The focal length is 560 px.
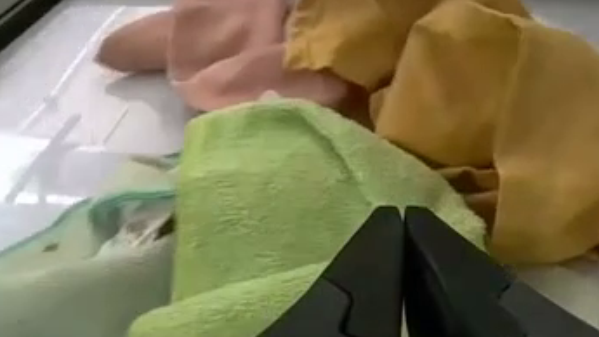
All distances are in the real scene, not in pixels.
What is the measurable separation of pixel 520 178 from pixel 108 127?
29.2cm

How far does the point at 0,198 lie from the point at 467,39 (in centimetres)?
29.7

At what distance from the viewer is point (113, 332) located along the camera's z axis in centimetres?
22.7

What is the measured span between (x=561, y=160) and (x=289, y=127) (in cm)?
12.3

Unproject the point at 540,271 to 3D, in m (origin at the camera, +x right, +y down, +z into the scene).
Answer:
(0.110, 0.047, 0.248)

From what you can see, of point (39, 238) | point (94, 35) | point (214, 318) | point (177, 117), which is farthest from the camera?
point (94, 35)

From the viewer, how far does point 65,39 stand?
20.51 inches

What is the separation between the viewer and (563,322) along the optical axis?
0.200 ft

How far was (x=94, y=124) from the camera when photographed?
16.30 inches

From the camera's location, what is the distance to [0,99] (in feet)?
1.498

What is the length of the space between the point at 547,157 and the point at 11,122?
1.234ft

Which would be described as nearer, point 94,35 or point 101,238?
point 101,238

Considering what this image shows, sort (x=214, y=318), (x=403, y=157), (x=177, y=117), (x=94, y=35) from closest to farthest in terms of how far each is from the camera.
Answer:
1. (x=214, y=318)
2. (x=403, y=157)
3. (x=177, y=117)
4. (x=94, y=35)

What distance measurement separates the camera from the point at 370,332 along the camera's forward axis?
61mm

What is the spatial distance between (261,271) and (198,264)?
0.083 ft

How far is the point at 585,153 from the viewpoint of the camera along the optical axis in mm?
223

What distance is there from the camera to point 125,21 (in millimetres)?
533

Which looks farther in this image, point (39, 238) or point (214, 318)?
point (39, 238)

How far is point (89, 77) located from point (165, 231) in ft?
0.853

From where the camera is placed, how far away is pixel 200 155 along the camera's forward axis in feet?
0.867

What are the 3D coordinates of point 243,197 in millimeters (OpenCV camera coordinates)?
(-23, 12, 245)

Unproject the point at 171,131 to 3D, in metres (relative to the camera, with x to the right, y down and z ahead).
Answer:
(-0.087, -0.026, 0.394)

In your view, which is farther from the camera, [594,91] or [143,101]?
[143,101]
